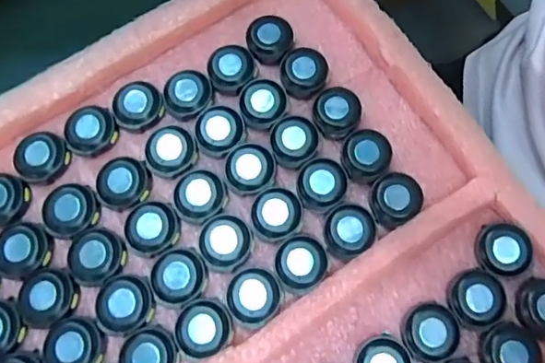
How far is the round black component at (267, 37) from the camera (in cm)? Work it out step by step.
Edge pixels: (269, 15), (269, 65)
True size ≈ 3.1 cm
Size in pixels = 65 - 15 = 50 px
Focal length ≈ 540 px
Depth = focal length · true size / size in pixels = 540 · 3.1 / 50 = 33.5 cm
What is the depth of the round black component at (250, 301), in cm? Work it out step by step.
Edge pixels: (253, 268), (253, 326)
True size ≈ 3.1 cm
Size in pixels = 326 - 268 = 58 px
Depth = focal length · true size / size in pixels = 540 · 3.1 / 58 = 28.9 cm
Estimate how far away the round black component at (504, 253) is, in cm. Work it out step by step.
Edge pixels: (476, 249), (533, 249)
True size ≈ 3.1 cm
Size in pixels = 533 - 476 = 57 px
Depth = focal length · true size / size in pixels = 540 · 3.1 / 57 = 29.4 cm
